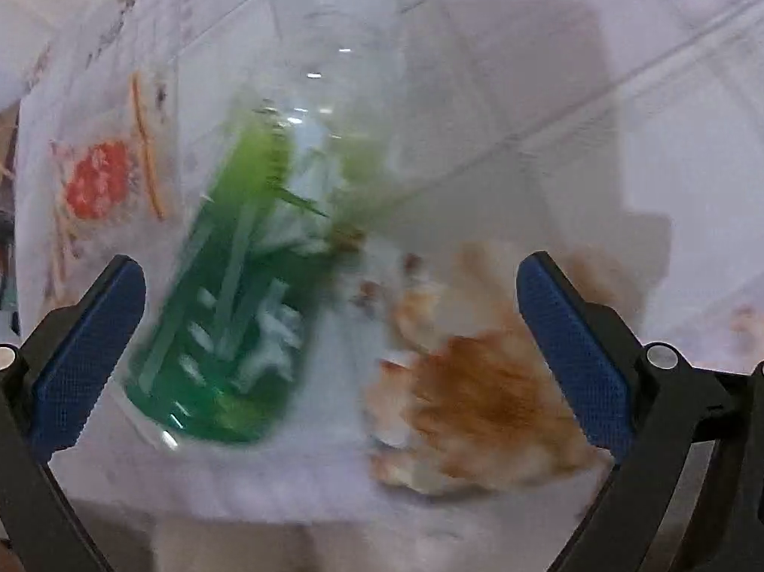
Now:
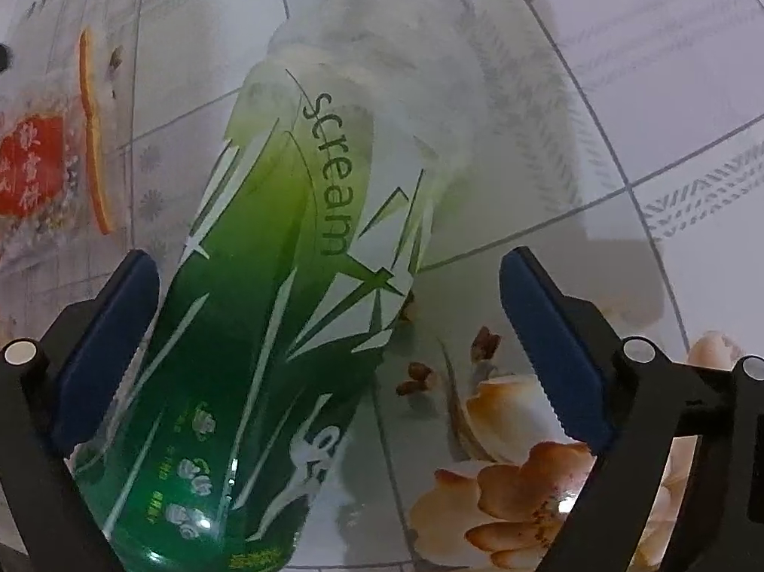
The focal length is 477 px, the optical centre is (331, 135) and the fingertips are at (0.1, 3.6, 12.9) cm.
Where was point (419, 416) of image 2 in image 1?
[367, 320]
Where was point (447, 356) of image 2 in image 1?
[385, 274]
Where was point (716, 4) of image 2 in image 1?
out of view
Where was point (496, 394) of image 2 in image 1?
[421, 302]
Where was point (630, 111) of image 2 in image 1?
[520, 85]
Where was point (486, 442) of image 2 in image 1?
[413, 337]
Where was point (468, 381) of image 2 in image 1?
[400, 292]
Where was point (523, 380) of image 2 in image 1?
[440, 290]
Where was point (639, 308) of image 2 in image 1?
[528, 235]
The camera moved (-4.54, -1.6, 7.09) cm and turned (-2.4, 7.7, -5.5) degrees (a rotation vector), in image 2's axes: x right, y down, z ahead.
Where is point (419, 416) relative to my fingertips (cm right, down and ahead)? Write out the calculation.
In image 1: (367, 320)
Lens distortion: too large to triangulate
Depth: about 13.0 cm
Right of the camera: about 2.8 cm
Down from the camera: about 9.0 cm
Offset = (right, down, depth) - fingertips = (2.8, 9.0, 13.0) - (0.1, 3.6, 12.9) = (2.7, 5.4, 0.1) cm
Between the fingers? no
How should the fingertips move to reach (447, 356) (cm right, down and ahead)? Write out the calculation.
In image 1: (385, 274)
Lens distortion: too large to triangulate
Depth: about 13.4 cm
Right of the camera: about 3.6 cm
Down from the camera: about 6.9 cm
Offset = (right, down, depth) - fingertips = (3.6, 6.9, 13.4) - (0.1, 3.6, 12.9) = (3.5, 3.3, 0.5) cm
Between the fingers? no
